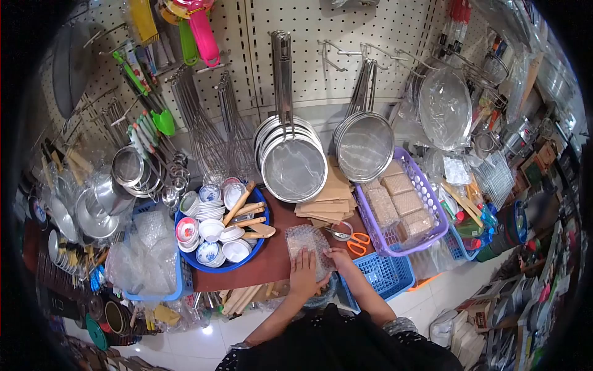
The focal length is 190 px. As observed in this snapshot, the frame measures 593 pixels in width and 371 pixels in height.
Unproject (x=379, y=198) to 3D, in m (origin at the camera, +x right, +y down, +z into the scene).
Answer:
(0.282, 0.043, 0.670)

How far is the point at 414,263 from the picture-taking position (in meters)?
1.046

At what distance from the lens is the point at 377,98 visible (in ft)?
1.872

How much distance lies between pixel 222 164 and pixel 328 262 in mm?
478

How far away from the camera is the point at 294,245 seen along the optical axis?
588 mm

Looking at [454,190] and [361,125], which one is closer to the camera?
[361,125]

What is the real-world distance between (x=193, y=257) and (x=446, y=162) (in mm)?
1168

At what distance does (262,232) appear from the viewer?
51.9cm

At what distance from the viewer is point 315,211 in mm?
621

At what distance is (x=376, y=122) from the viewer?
1.791 feet

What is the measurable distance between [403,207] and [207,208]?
2.301ft

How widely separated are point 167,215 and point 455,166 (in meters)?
1.336

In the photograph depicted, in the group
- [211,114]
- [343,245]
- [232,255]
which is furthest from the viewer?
[343,245]

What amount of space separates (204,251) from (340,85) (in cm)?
66.8

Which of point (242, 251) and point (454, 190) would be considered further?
point (454, 190)

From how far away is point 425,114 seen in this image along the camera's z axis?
48.5cm

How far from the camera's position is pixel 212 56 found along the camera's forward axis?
8.43 inches

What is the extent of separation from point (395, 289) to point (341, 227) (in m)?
0.633

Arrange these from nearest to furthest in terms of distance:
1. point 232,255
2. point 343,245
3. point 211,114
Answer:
point 211,114
point 232,255
point 343,245

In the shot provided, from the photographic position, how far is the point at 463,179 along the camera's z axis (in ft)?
2.310

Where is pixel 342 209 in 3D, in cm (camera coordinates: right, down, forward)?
(12.8, 7.5, 62.2)

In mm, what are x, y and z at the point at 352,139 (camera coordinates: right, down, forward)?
(151, -146, 565)

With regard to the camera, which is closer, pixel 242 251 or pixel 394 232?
pixel 242 251
